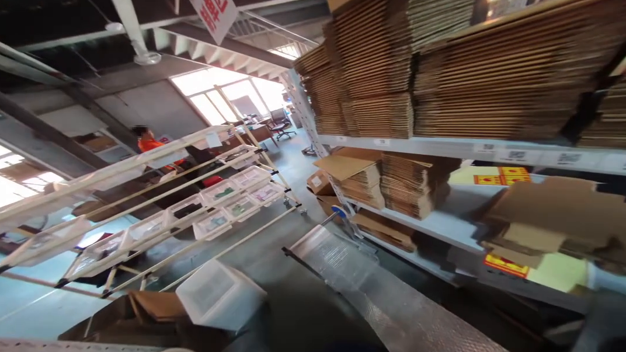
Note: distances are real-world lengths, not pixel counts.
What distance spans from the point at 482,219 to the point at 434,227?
16.9 cm

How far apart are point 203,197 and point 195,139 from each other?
2.461 feet

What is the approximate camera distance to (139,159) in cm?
117.8

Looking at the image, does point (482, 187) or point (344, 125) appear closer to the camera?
point (344, 125)

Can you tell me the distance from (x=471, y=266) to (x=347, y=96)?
115.7cm

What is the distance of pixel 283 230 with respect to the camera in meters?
1.84

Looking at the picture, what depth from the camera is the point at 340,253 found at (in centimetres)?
98.2

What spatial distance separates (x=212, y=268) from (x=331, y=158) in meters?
1.42

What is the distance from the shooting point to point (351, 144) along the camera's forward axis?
0.74m

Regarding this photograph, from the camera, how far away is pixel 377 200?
0.88 m

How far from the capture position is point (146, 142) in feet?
9.12

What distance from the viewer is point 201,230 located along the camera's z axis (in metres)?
1.78

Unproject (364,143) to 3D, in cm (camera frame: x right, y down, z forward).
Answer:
(18.1, -14.9, 67.3)

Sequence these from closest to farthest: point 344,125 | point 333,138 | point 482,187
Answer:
point 344,125 → point 333,138 → point 482,187

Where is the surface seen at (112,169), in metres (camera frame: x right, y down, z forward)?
(-1.314, -0.055, 1.160)

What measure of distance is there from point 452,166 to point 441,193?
19.8 centimetres

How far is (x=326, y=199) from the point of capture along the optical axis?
1.51m

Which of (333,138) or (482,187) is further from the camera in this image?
(482,187)

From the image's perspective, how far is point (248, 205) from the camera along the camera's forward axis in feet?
6.08

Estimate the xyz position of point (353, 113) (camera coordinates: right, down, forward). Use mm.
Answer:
(124, -252, 591)

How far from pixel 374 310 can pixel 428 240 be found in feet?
1.91

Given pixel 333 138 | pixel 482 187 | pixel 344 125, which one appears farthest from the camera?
pixel 482 187
